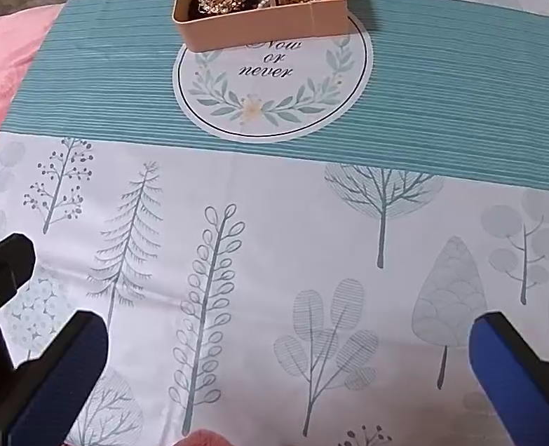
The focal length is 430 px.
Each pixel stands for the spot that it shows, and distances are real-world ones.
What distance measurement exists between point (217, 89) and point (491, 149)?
266 mm

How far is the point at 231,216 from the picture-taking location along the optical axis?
0.357m

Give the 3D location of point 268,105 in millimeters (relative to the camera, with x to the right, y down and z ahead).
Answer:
(-6, -109, 390)

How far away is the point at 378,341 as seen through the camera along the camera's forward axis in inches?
11.94

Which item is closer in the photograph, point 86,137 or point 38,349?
point 38,349

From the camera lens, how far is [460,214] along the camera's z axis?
1.068ft

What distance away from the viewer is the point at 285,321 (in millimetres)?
320

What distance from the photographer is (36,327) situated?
35.0cm

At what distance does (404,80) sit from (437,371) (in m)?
0.260

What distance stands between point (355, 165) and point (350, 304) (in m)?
0.117

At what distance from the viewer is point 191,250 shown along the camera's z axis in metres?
0.352

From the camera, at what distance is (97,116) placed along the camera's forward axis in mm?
422

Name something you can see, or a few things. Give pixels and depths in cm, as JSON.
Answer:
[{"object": "pink open box", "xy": [260, 26], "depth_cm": 39.7}, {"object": "tree-print cloth", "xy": [358, 240], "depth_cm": 33.2}]

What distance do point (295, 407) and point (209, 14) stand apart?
399 mm

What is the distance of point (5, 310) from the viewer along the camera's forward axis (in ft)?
1.184

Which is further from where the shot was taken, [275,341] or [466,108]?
[466,108]

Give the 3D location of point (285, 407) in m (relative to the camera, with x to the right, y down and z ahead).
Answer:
(0.007, 0.137, 0.298)

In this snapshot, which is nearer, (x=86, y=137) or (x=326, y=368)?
(x=326, y=368)
